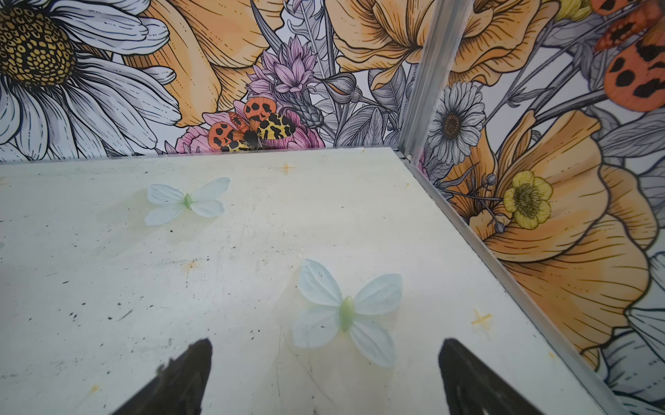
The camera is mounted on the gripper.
1. Which is closer: pixel 311,363, pixel 151,279? Use a full sentence.
Of pixel 151,279 and pixel 311,363, the one nearer the lens is pixel 311,363.
2. Of pixel 411,368 and pixel 367,157, which sits deeper in the scene? Use a full sentence.
Comparing pixel 367,157 and pixel 411,368, the more distant object is pixel 367,157.
3. Checking: how far is pixel 370,158 from my camera right now? Use a full sentence.
The camera is separated from pixel 370,158 by 0.403 meters.
4. What's the straight distance from pixel 367,157 over to pixel 416,38? Use a full sentence.
Pixel 367,157 and pixel 416,38 are 0.193 meters apart.
5. What's the distance to pixel 416,38 from the camera position? Use a full sentence.
The z-distance from the camera to pixel 416,38 is 0.377 meters.
6. Is pixel 396,181 less than 0.6 meters from the camera? (yes/no)
Yes.
